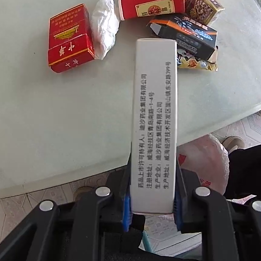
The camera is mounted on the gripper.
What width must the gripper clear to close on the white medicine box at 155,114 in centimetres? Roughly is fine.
Approx. 2cm.

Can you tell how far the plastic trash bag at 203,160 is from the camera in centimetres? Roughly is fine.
Approx. 56cm.

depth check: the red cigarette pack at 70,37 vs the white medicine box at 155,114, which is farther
The red cigarette pack.

